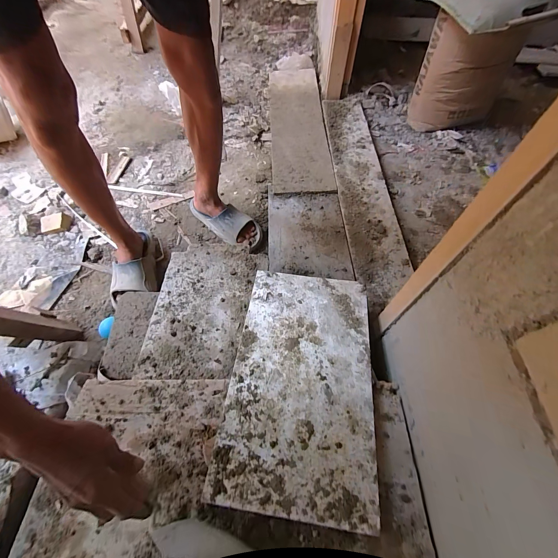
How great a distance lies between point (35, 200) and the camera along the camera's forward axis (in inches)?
40.68

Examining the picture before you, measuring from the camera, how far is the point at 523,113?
1.336m

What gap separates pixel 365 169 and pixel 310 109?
1.555ft

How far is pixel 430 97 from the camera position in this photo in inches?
44.40

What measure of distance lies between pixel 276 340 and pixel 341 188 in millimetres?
712

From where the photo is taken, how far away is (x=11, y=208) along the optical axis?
40.29 inches

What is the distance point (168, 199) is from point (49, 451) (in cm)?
89.2

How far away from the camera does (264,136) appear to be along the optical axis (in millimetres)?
1233

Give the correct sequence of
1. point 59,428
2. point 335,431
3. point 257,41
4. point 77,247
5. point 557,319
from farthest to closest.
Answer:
1. point 257,41
2. point 77,247
3. point 335,431
4. point 59,428
5. point 557,319

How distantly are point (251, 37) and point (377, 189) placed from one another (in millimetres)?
1492

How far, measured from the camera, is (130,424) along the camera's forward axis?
48.4cm

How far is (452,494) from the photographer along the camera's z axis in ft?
1.124

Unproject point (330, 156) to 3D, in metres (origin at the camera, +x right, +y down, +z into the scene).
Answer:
(0.213, -0.504, 1.116)

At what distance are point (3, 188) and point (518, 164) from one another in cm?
155.9

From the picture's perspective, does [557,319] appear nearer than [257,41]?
Yes

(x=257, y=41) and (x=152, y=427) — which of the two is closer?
(x=152, y=427)

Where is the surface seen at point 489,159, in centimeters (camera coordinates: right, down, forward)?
(89.8, -51.0, 115.8)

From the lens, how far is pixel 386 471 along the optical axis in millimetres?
421

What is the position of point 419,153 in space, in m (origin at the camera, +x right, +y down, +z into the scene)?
(0.616, -0.553, 1.191)

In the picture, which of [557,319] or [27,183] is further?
[27,183]

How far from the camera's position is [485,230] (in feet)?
0.957

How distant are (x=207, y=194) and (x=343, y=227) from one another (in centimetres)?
46.1

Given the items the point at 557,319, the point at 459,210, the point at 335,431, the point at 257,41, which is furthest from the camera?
the point at 257,41
